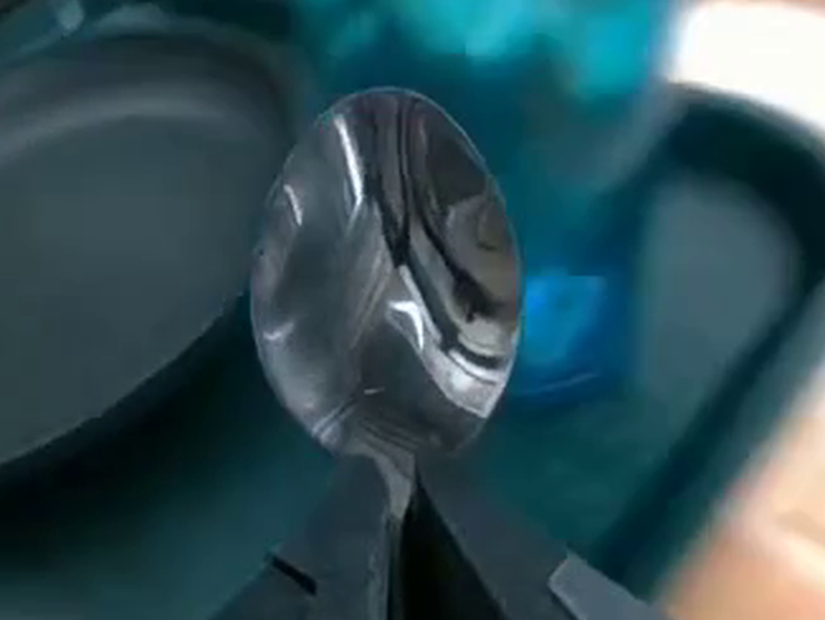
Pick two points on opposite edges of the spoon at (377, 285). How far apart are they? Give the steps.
Actual size ≈ 3.8 cm
Edge pixels: (251, 285), (520, 285)
Apparent size = 520 - 251 = 269 px
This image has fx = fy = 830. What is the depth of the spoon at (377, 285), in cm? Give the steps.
Distance = focal length * actual size / apparent size = 830 * 3.8 / 269 = 11.7 cm
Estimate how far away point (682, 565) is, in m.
0.198
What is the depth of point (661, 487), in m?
0.221
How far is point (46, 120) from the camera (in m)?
0.396
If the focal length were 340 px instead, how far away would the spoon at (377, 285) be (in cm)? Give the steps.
Distance = focal length * actual size / apparent size = 340 * 3.8 / 269 = 4.8 cm
